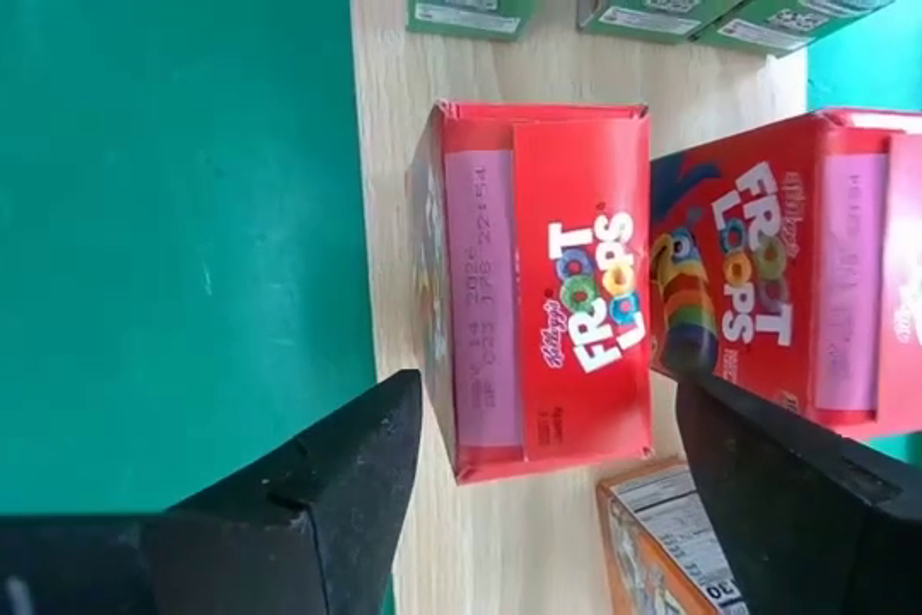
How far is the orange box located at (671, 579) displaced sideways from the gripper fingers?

41 mm right

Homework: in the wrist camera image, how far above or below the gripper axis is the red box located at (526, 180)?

42 mm up

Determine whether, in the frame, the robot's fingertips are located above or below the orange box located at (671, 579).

above

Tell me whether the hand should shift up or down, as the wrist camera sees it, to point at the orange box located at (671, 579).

down

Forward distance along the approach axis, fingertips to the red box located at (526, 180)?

6 mm

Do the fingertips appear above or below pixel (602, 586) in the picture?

above

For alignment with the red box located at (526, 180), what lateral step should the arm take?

8 mm left

